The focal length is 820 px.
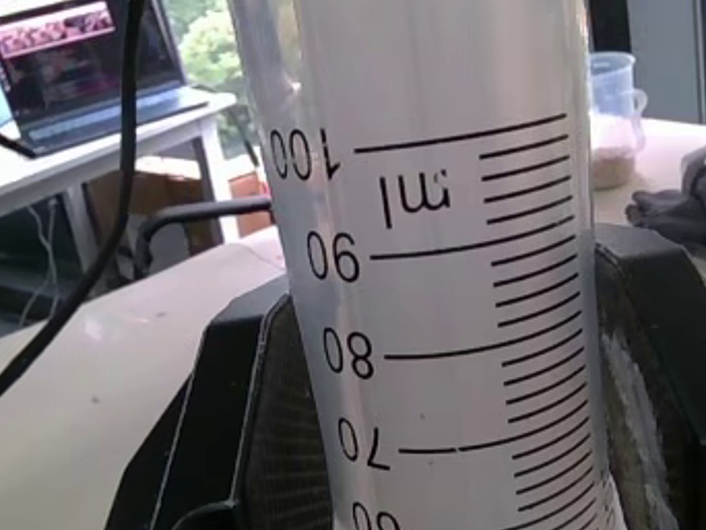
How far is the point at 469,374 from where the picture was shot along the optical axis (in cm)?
7.8

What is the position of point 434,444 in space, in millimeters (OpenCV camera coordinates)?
(8, 18, 81)

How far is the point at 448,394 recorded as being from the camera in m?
0.079

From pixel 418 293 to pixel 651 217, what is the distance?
0.487 meters

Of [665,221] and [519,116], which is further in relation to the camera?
[665,221]

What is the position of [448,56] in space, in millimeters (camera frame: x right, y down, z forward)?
(9, -18, 71)

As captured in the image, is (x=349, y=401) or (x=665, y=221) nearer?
(x=349, y=401)

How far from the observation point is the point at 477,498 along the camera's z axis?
0.273 ft

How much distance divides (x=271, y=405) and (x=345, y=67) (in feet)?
0.102

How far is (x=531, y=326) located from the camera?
0.256 feet

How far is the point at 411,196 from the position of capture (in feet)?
0.240

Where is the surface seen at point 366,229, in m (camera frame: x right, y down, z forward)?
(0.001, -0.003, 0.075)

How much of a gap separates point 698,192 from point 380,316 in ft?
1.517

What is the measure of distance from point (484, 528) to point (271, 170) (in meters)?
0.043

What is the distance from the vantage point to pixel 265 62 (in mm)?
77

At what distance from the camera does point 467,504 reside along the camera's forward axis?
84mm

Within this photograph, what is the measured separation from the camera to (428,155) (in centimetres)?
7.2

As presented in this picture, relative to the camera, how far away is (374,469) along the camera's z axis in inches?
3.32

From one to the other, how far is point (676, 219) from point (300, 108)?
1.562 feet
